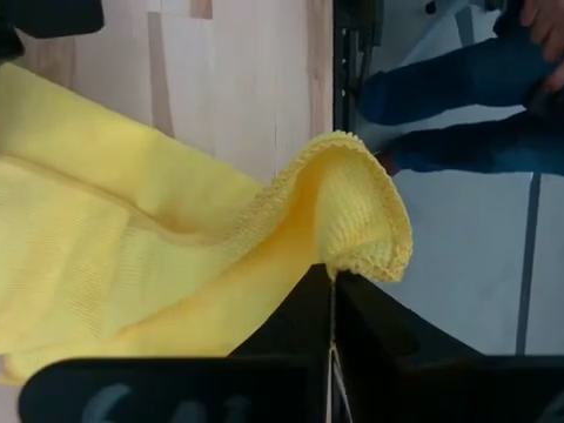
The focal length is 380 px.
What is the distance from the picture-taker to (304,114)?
312 mm

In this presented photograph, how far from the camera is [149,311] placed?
0.263m

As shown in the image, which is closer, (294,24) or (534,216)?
(294,24)

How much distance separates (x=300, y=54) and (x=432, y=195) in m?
1.080

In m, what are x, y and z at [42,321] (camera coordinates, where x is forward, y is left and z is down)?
(0.246, 0.154, 0.071)

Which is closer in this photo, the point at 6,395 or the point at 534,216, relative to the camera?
the point at 6,395

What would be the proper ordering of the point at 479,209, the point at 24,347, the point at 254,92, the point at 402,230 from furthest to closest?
the point at 479,209, the point at 254,92, the point at 24,347, the point at 402,230

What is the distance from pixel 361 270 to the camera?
0.103 m

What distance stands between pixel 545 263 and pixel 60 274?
186.1 cm

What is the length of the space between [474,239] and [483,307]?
28.9cm

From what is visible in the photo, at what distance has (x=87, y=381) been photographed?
3.5 centimetres

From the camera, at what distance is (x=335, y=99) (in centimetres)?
32.1

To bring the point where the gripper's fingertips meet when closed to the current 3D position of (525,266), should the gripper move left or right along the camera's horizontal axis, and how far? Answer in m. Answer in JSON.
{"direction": "right", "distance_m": 0.997}

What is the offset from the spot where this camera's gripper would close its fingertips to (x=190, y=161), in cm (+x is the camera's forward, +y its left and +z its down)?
(16.9, 7.9, -5.6)

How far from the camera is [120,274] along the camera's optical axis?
25.8 cm

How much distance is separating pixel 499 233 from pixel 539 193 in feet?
0.908

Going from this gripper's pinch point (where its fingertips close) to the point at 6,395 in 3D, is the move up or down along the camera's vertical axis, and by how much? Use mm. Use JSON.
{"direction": "down", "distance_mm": 101}

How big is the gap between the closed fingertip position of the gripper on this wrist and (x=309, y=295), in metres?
0.028

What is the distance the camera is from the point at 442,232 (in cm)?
130.1

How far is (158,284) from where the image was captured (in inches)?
10.25

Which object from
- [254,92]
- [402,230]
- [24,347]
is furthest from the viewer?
[254,92]

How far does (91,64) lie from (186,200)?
107mm

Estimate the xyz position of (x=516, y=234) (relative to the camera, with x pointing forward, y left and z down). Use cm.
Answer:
(147.6, -93.1, 9.1)

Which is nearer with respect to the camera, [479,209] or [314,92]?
[314,92]

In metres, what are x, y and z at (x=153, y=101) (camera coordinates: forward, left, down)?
(0.267, 0.089, -0.076)

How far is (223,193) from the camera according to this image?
0.288m

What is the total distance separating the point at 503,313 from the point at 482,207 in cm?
47.4
